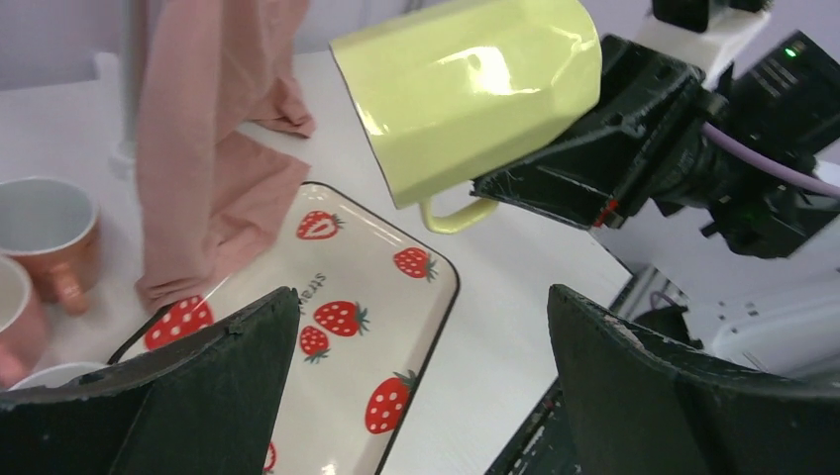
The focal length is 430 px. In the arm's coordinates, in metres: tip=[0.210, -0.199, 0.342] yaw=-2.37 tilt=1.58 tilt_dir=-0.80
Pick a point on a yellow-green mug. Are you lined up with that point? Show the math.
Yellow-green mug: pixel (471, 74)
Where the gripper would land if lowered vertically: below the picture
Offset right in the picture: about 0.005 m
Offset up in the picture: about 0.076 m
Picture right, in the arm's axes = (cos(yaw), sin(yaw)) = (cos(-2.37), sin(-2.37)) = (-0.717, -0.697)
Picture up, in the arm's axes = (-sin(yaw), cos(yaw)) = (0.697, -0.717)
Move = offset right * picture right + offset up * picture up = 0.005 * (-0.717, -0.697) + 0.076 * (0.697, -0.717) = (0.049, -0.058) m
Target = tip + move = (0.210, -0.199) + (0.049, -0.058) = (0.259, -0.257) m
Distance to move = sqrt(0.049^2 + (-0.058)^2) = 0.076 m
Lined up (within 0.02 m)? 0.076 >= 0.02, so no
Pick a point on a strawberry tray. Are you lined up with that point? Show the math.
Strawberry tray: pixel (374, 282)
Where the gripper would land if lowered vertically: below the picture
Offset right in the picture: about 0.063 m
Offset up in the picture: about 0.227 m
Picture right, in the arm's axes = (cos(yaw), sin(yaw)) = (cos(-2.37), sin(-2.37)) = (-0.717, -0.697)
Picture up, in the arm's axes = (-sin(yaw), cos(yaw)) = (0.697, -0.717)
Move = offset right * picture right + offset up * picture up = 0.063 * (-0.717, -0.697) + 0.227 * (0.697, -0.717) = (0.113, -0.207) m
Target = tip + move = (0.210, -0.199) + (0.113, -0.207) = (0.323, -0.406) m
Distance to move = sqrt(0.113^2 + (-0.207)^2) = 0.236 m
Lined up (within 0.02 m)? 0.236 >= 0.02, so no
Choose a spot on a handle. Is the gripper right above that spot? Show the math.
Handle: pixel (68, 287)
Where the gripper would land if lowered vertically: below the picture
Offset right in the picture: about -0.205 m
Offset up in the picture: about 0.107 m
Picture right, in the arm's axes = (cos(yaw), sin(yaw)) = (cos(-2.37), sin(-2.37)) = (-0.717, -0.697)
Picture up, in the arm's axes = (-sin(yaw), cos(yaw)) = (0.697, -0.717)
Move = offset right * picture right + offset up * picture up = -0.205 * (-0.717, -0.697) + 0.107 * (0.697, -0.717) = (0.222, 0.066) m
Target = tip + move = (0.210, -0.199) + (0.222, 0.066) = (0.432, -0.133) m
Distance to move = sqrt(0.222^2 + 0.066^2) = 0.232 m
Lined up (within 0.02 m)? 0.232 >= 0.02, so no
